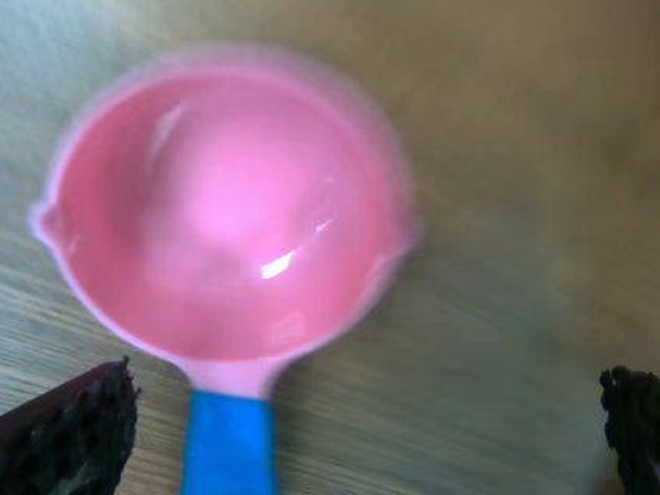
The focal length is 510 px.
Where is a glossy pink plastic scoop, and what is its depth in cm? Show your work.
Location: (226, 220)
Edges: (53, 169), (342, 330)
Apparent size = sqrt((342 - 53)^2 + (330 - 169)^2) = 331 px
True size ≈ 8.3 cm
Distance from the camera = focal length * true size / apparent size = 510 * 8.3 / 331 = 12.8 cm
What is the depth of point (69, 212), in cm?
12.1
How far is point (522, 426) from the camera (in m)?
0.172
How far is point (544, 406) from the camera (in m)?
0.173
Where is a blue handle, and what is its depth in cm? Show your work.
Location: (229, 431)
Edges: (185, 443), (271, 443)
Apparent size = 271 - 185 = 86 px
True size ≈ 2.1 cm
Distance from the camera = focal length * true size / apparent size = 510 * 2.1 / 86 = 12.5 cm
